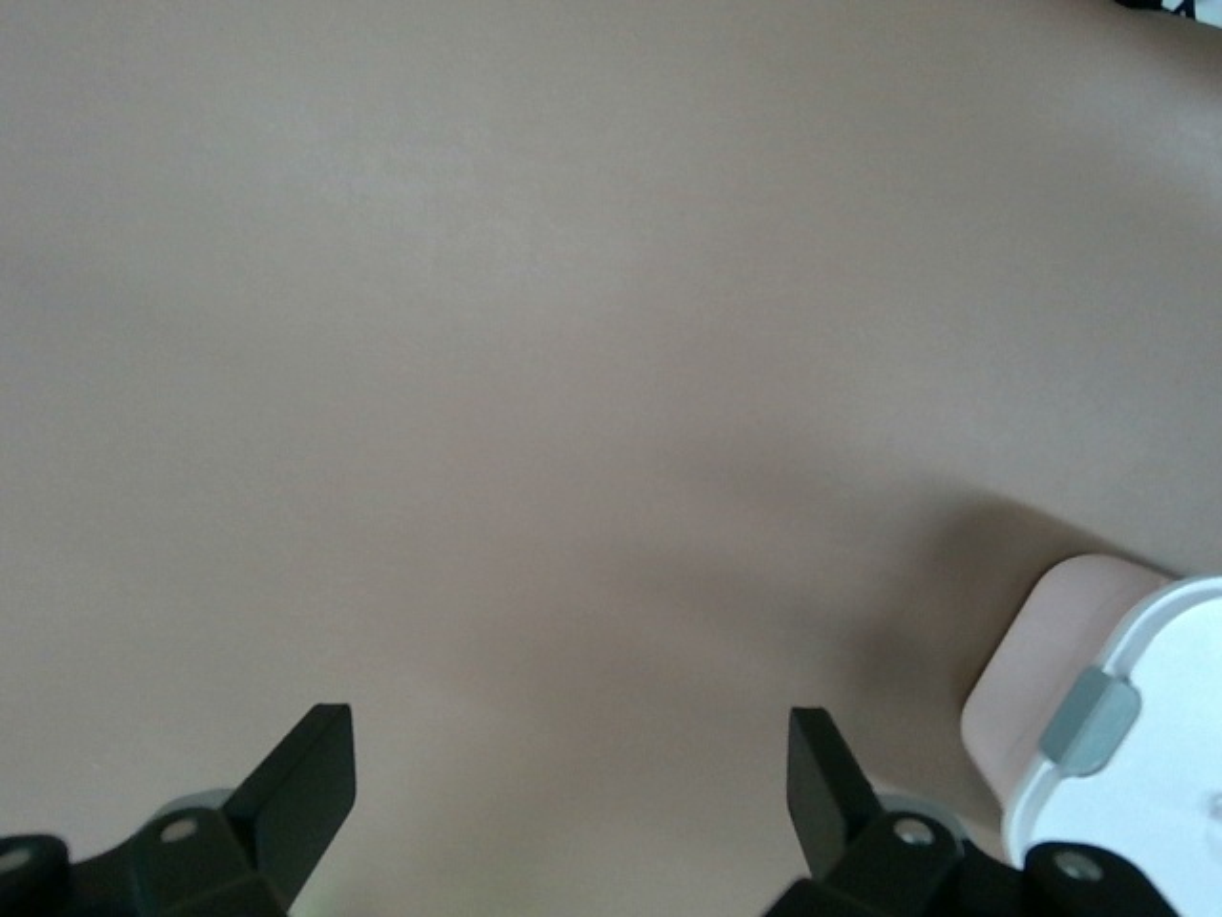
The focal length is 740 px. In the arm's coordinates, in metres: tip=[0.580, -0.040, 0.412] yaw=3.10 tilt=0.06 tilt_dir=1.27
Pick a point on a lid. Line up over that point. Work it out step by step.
Lid: pixel (1121, 778)
Going straight down, the gripper lands at: (613, 466)
Error right in the image ≈ 0.312 m
Error up in the image ≈ -0.176 m
Image right, in the arm's axes = (cos(yaw), sin(yaw)) = (cos(3.10), sin(3.10)) = (-0.999, 0.042)
Image up, in the arm's axes = (-sin(yaw), cos(yaw)) = (-0.042, -0.999)
Move = error right × image right + error up × image up = 0.312 × (-0.999, 0.042) + (-0.176) × (-0.042, -0.999) = (-0.304, 0.189) m
Goal = tip + move = (0.580, -0.040) + (-0.304, 0.189) = (0.276, 0.149) m
Length of the move = √((-0.304)² + 0.189²) = 0.358 m
Lined up to begin with (within 0.02 m)? 0.358 ≥ 0.02, so no
